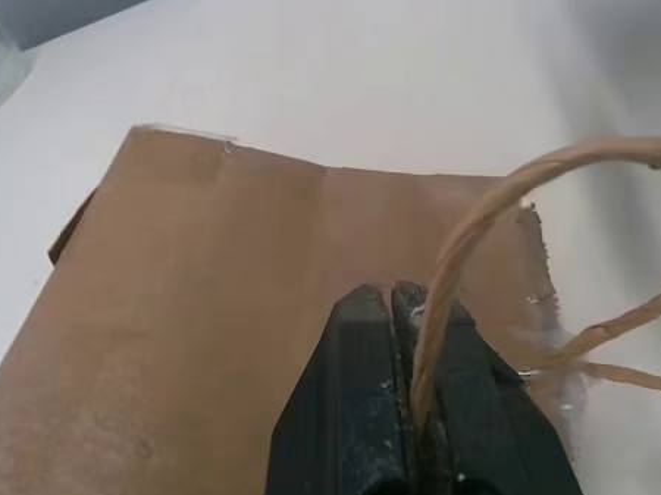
Let me know the depth of the point at (538, 9).
=> ~29.7 centimetres.
Which sits in front relative to the camera, the point at (131, 388) or the point at (68, 256)?
=> The point at (131, 388).
is the point at (351, 369) closer than 16 centimetres to the camera
(yes/no)
=> Yes.
What is the distance between the camera and the point at (190, 234)?
=> ~12.3 centimetres.
Find how much deeper the point at (617, 116) is than the point at (49, 367) in this image.
=> ~12.9 centimetres.
Give me the direct distance from the point at (68, 256) to the point at (131, 388).
=> ~3.6 centimetres.
Please determine how far apart the point at (49, 367) and the point at (538, 9) are.
=> ~28.8 centimetres.
What's the straight distance from the point at (190, 234) over to the point at (617, 116)?
=> ~18.9 centimetres.
